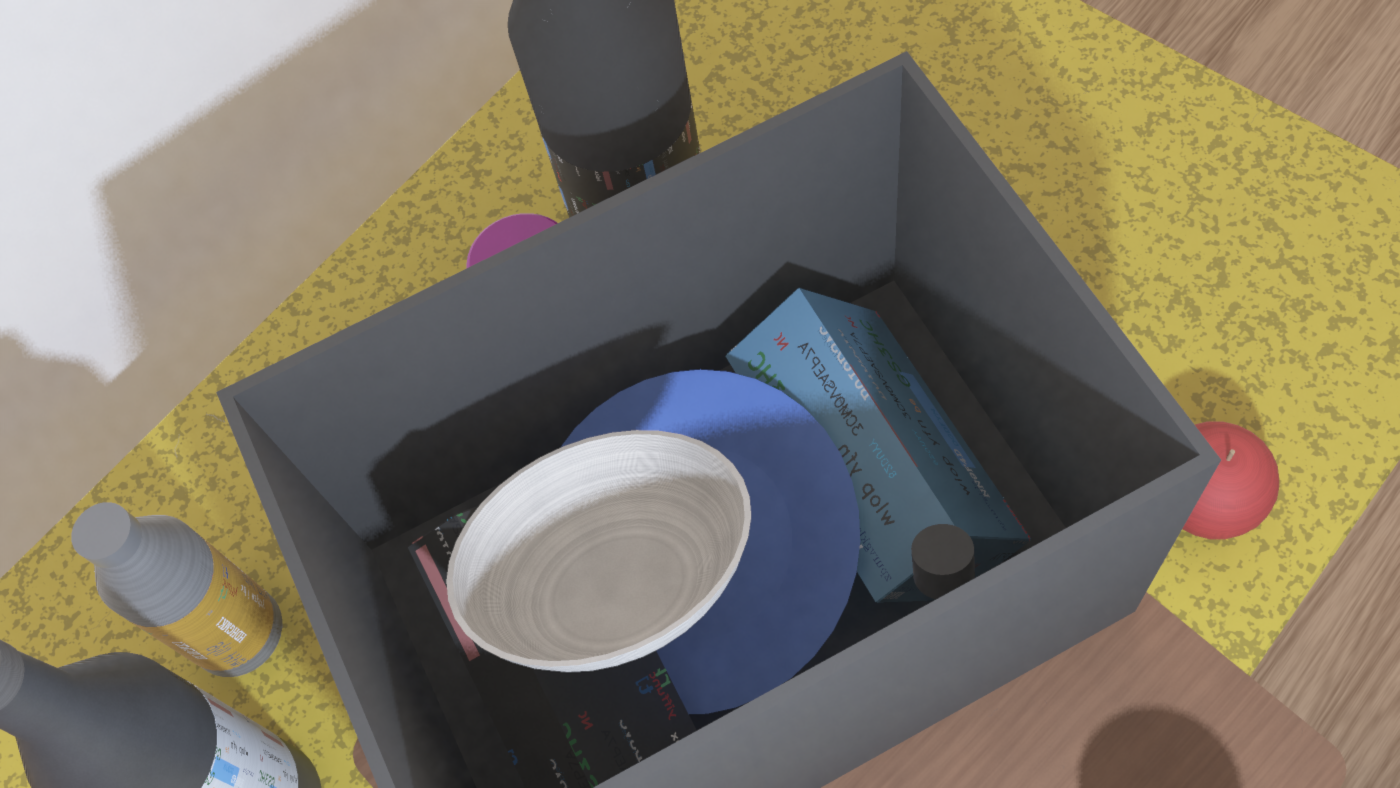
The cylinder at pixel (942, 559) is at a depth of 71.1 cm.
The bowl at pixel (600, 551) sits 71.5 cm from the camera.
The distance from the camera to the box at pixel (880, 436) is 76.9 cm.
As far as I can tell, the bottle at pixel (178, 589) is 75.2 cm from the camera.
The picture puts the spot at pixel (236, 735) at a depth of 71.5 cm.
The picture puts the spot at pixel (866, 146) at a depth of 78.0 cm.
